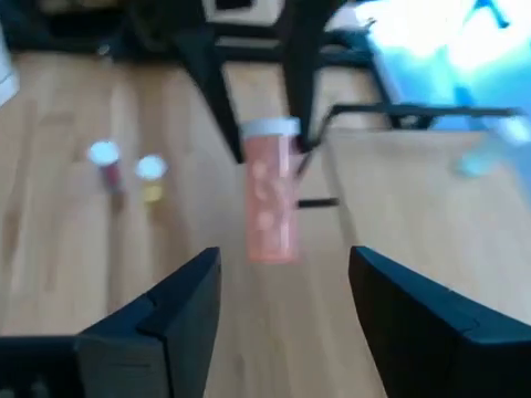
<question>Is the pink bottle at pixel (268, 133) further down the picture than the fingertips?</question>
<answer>no</answer>
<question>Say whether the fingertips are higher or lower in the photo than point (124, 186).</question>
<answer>lower</answer>
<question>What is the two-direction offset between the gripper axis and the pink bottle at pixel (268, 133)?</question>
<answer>0.6 cm to the left, 3.3 cm up</answer>
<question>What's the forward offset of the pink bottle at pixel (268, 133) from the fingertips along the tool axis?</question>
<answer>3.4 cm</answer>
